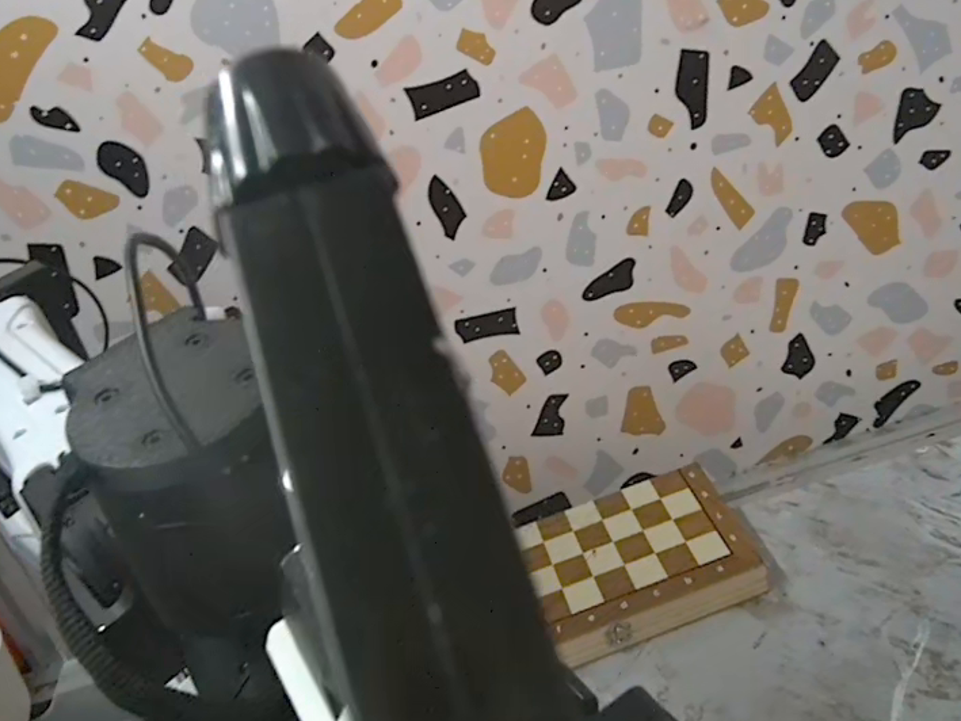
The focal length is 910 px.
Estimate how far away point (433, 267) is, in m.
0.728
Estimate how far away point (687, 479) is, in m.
0.765
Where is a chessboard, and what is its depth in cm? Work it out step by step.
Pixel: (636, 560)
Opposite edges: (616, 492), (669, 629)
Size in the image = √((669 - 616)² + (629 - 492)²) = 147 px
Physical size ≈ 11.7 cm
Distance = focal length · physical size / size in the image = 910 · 11.7 / 147 = 72.4 cm
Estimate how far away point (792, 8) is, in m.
0.694
